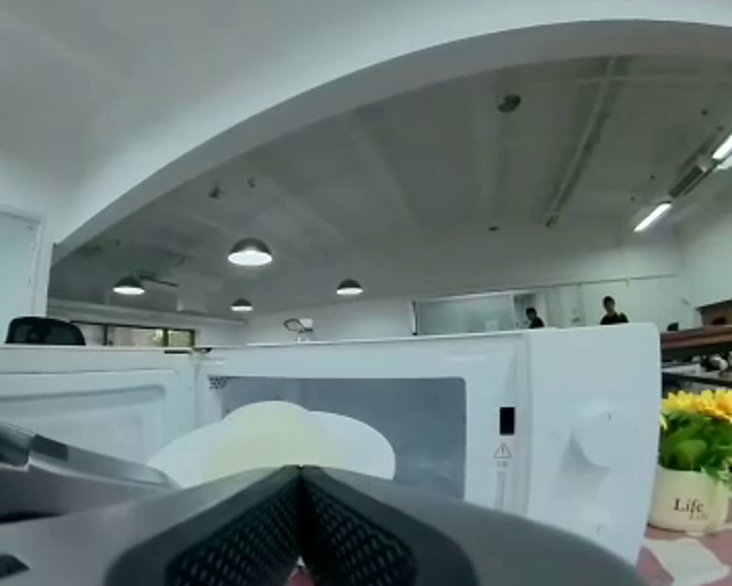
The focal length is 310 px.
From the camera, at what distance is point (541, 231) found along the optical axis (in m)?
5.077

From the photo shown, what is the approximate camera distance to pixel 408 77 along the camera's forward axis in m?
1.247

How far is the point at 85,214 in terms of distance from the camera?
195.2 cm

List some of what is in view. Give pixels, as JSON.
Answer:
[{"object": "plate", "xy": [264, 441]}]

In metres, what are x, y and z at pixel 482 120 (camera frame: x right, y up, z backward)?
(1.178, 1.691, -2.878)

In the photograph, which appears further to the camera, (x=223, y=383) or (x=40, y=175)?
(x=40, y=175)

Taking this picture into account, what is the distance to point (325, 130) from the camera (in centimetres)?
286.4

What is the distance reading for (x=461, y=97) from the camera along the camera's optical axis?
101.10 inches

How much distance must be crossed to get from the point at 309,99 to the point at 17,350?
59.51 inches

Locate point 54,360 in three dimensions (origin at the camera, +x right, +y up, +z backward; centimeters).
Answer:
(-25.1, -5.2, -17.1)

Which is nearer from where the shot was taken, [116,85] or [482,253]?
[116,85]

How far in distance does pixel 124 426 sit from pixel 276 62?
1.804 meters

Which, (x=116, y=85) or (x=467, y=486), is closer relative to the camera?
(x=467, y=486)

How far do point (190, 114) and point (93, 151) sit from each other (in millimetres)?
1587

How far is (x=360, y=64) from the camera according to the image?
1.206m

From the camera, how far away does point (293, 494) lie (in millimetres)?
89

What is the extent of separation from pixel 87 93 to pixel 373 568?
3.576 metres

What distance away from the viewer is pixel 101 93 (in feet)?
6.298
